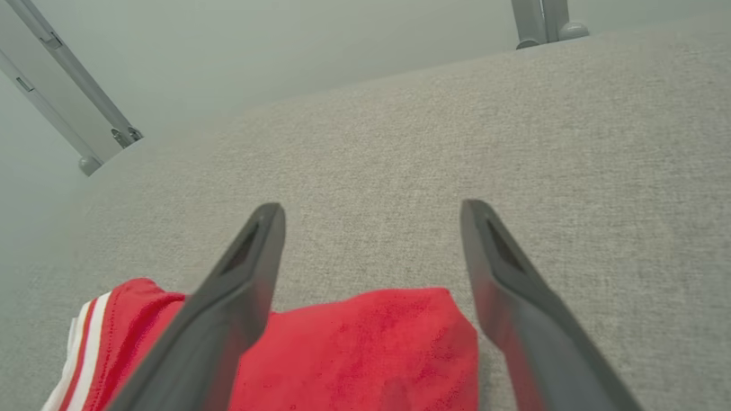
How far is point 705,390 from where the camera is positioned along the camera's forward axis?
0.473ft

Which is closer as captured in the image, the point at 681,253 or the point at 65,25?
the point at 681,253

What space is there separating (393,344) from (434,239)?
0.087 meters

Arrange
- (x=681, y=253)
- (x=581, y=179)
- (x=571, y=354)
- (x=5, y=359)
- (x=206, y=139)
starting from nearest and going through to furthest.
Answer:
(x=571, y=354)
(x=681, y=253)
(x=581, y=179)
(x=5, y=359)
(x=206, y=139)

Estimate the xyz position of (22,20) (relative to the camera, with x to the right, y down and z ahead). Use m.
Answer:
(-0.760, -0.409, 0.922)

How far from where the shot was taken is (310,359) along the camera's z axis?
162 mm

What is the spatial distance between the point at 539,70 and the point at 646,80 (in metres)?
0.078

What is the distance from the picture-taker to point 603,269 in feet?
0.608

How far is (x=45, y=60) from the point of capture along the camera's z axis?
96.9 centimetres

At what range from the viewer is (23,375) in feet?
0.991

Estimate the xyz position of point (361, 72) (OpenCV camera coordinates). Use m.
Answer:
(-0.007, -0.237, 0.773)

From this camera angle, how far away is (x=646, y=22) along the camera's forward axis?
1.906ft

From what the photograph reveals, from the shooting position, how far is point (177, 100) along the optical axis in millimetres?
992

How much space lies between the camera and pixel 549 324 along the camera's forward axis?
75 millimetres

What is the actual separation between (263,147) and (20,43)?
0.903 meters

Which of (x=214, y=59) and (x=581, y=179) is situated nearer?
(x=581, y=179)

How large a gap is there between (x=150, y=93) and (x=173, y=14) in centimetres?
25.2

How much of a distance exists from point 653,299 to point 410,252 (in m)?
0.107

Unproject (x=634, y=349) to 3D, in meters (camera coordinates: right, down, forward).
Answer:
(0.096, 0.051, 0.161)

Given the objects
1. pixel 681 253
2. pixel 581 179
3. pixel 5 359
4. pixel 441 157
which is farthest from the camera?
pixel 5 359

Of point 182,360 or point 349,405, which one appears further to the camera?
point 349,405

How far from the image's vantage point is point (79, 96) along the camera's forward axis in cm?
103.6
